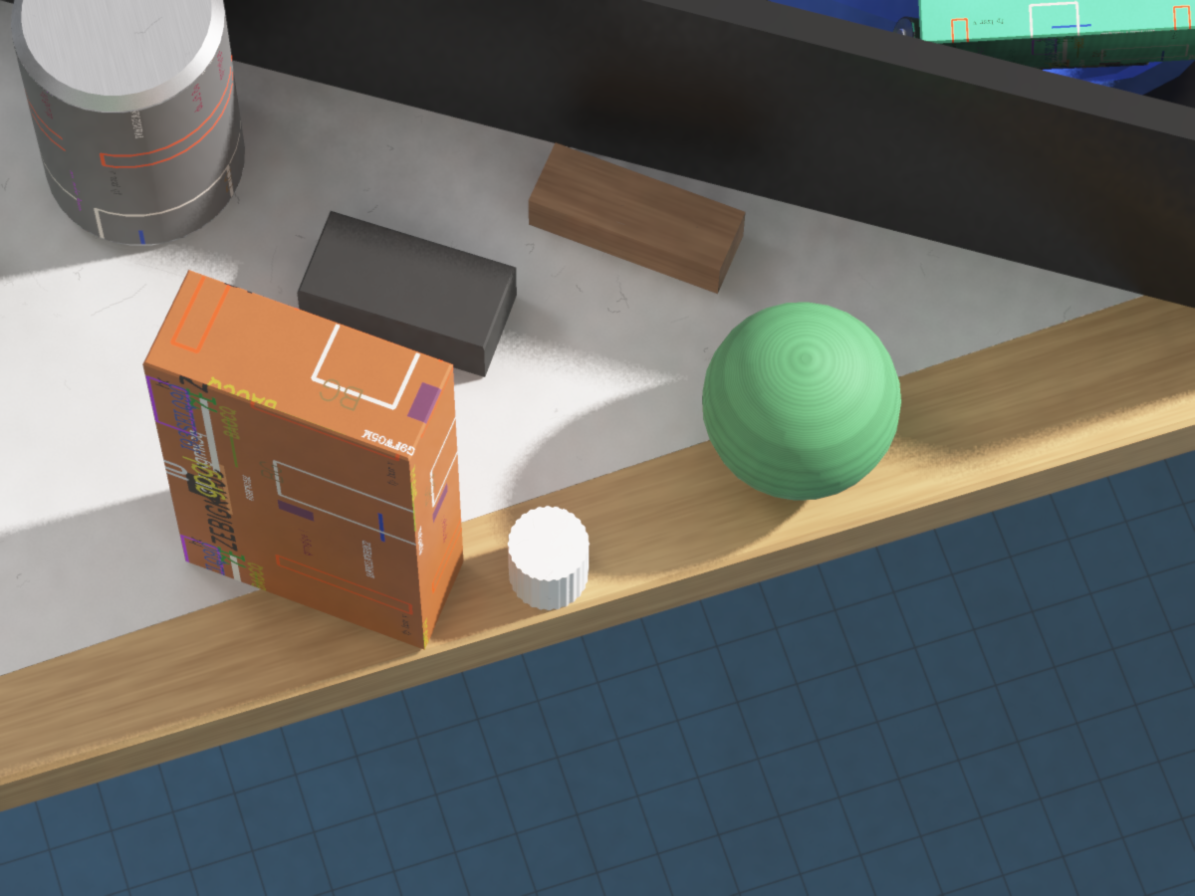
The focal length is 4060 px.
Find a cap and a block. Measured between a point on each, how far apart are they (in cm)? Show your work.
Cap: at (548, 558), depth ≈ 141.5 cm
Block: at (636, 218), depth ≈ 147.8 cm
Gap across the image ≈ 12.6 cm
Depth gap = 147.8 - 141.5 = 6.3 cm
Total distance = sqrt(gap across the image^2 + depth gap^2) = sqrt(12.6^2 + 6.3^2) = 14.1 cm
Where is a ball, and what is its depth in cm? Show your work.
Location: (801, 400)
Opposite edges: (704, 385), (898, 417)
Size in the image = sqrt((898 - 704)^2 + (417 - 385)^2) = 197 px
Real size ≈ 6.8 cm
Distance from the camera = focal length * real size / size in the image = 4060 * 6.8 / 197 = 140.1 cm
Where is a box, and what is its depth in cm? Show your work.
Location: (409, 292)
Opposite edges: (313, 252), (504, 324)
Size in the image = sqrt((504 - 313)^2 + (324 - 252)^2) = 204 px
Real size ≈ 7.4 cm
Distance from the camera = focal length * real size / size in the image = 4060 * 7.4 / 204 = 147.3 cm
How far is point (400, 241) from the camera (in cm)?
146.8
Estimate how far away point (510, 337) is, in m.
1.480
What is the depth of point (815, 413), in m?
1.397
